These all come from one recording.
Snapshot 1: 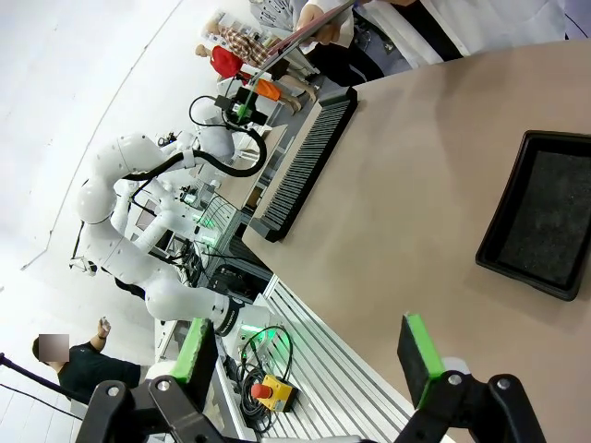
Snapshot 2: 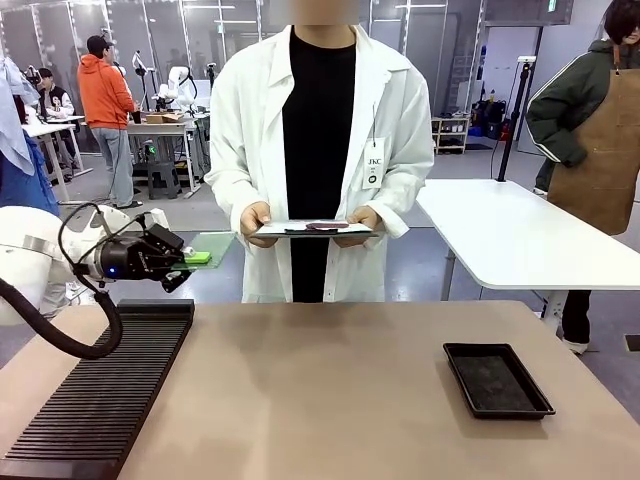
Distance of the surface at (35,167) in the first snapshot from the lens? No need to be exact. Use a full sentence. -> From where the picture was taken, the surface at (35,167) in the first snapshot is about 4.0 m away.
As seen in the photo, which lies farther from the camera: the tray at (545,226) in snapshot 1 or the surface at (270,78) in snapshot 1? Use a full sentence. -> Of the tray at (545,226) in snapshot 1 and the surface at (270,78) in snapshot 1, the more remote from the camera is the surface at (270,78) in snapshot 1.
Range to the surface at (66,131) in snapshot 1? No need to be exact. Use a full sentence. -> The surface at (66,131) in snapshot 1 lies at roughly 4.1 m from the camera.
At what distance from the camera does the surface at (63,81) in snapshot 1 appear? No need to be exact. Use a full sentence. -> The surface at (63,81) in snapshot 1 lies at roughly 3.8 m from the camera.
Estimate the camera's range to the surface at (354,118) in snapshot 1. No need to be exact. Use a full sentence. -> The surface at (354,118) in snapshot 1 appears at a camera distance of 0.8 m.
